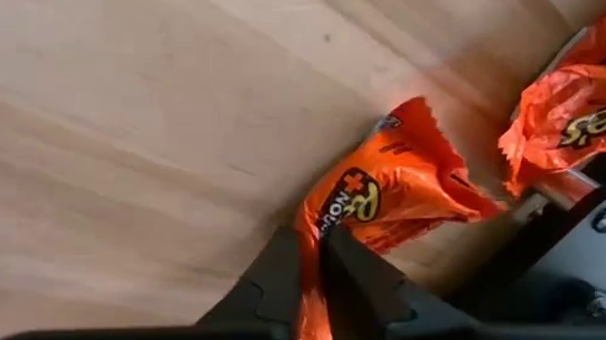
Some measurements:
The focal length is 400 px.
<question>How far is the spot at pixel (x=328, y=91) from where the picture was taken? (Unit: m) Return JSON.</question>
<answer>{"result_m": 0.098}</answer>
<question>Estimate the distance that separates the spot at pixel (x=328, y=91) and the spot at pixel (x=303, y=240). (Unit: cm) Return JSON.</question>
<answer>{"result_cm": 3.7}</answer>
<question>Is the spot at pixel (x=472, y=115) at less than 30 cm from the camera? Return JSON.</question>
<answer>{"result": true}</answer>
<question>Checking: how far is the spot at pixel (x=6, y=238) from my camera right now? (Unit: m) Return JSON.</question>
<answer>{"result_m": 0.093}</answer>
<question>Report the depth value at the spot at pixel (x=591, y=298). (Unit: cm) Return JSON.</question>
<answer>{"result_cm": 13.9}</answer>
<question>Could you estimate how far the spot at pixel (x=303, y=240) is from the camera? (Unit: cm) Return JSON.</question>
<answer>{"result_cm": 10.0}</answer>
